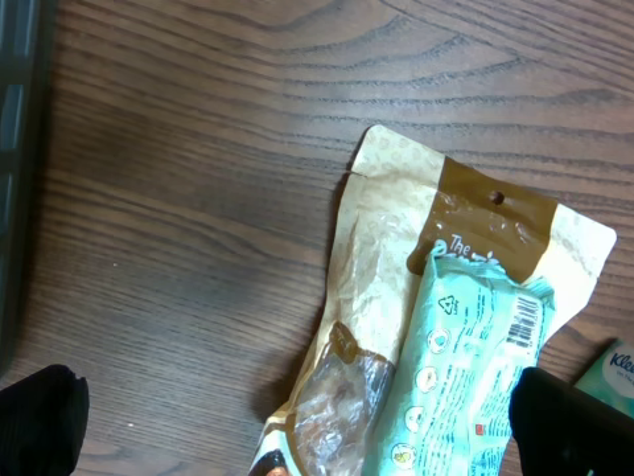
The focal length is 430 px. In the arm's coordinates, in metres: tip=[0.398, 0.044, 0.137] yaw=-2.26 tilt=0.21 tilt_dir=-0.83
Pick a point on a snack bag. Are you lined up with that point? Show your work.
Snack bag: at (422, 202)
Spot straight below the gripper: (275, 235)
Gap right in the image ≈ 0.073 m
Gap up in the image ≈ 0.021 m
Image right, in the arm's axes = (cos(yaw), sin(yaw)) = (cos(-2.26), sin(-2.26)) = (-0.636, -0.772)
Image up, in the arm's axes = (-sin(yaw), cos(yaw)) = (0.772, -0.636)
Move = gap right × image right + gap up × image up = 0.073 × (-0.636, -0.772) + 0.021 × (0.772, -0.636) = (-0.030, -0.070) m
New position = tip + move = (0.398, 0.044) + (-0.030, -0.070) = (0.368, -0.026) m
Length of the move = √((-0.030)² + (-0.070)²) = 0.076 m
Lined up (within 0.02 m)? 0.076 ≥ 0.02, so no
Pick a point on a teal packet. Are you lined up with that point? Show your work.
Teal packet: at (481, 316)
Spot straight below the gripper: (275, 235)
Gap right in the image ≈ 0.099 m
Gap up in the image ≈ -0.029 m
Image right, in the arm's axes = (cos(yaw), sin(yaw)) = (cos(-2.26), sin(-2.26)) = (-0.636, -0.772)
Image up, in the arm's axes = (-sin(yaw), cos(yaw)) = (0.772, -0.636)
Move = gap right × image right + gap up × image up = 0.099 × (-0.636, -0.772) + (-0.029) × (0.772, -0.636) = (-0.085, -0.058) m
New position = tip + move = (0.398, 0.044) + (-0.085, -0.058) = (0.313, -0.014) m
Length of the move = √((-0.085)² + (-0.058)²) = 0.103 m
Lined up (within 0.02 m)? 0.103 ≥ 0.02, so no
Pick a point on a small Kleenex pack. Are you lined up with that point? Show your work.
Small Kleenex pack: at (628, 378)
Spot straight below the gripper: (275, 235)
Gap right in the image ≈ 0.193 m
Gap up in the image ≈ -0.073 m
Image right, in the arm's axes = (cos(yaw), sin(yaw)) = (cos(-2.26), sin(-2.26)) = (-0.636, -0.772)
Image up, in the arm's axes = (-sin(yaw), cos(yaw)) = (0.772, -0.636)
Move = gap right × image right + gap up × image up = 0.193 × (-0.636, -0.772) + (-0.073) × (0.772, -0.636) = (-0.179, -0.103) m
New position = tip + move = (0.398, 0.044) + (-0.179, -0.103) = (0.219, -0.059) m
Length of the move = √((-0.179)² + (-0.103)²) = 0.207 m
Lined up (within 0.02 m)? 0.207 ≥ 0.02, so no
